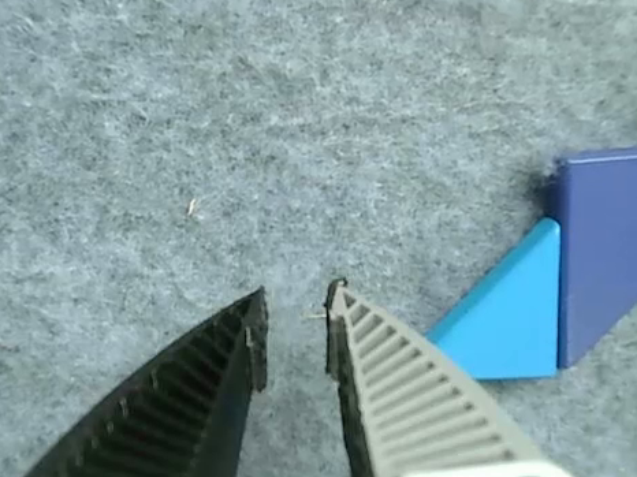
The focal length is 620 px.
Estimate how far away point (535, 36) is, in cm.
12.9
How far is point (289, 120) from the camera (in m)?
0.133
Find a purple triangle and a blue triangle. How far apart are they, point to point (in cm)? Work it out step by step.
Purple triangle: at (632, 208), depth ~ 12.6 cm
Blue triangle: at (498, 334), depth ~ 13.2 cm
Gap in the image plane ~ 3.7 cm
Depth gap = 13.2 - 12.6 = 0.6 cm
Total distance = sqrt(gap in the image plane**2 + depth gap**2) = sqrt(3.7**2 + 0.6**2) = 3.7 cm
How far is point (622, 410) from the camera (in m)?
0.144
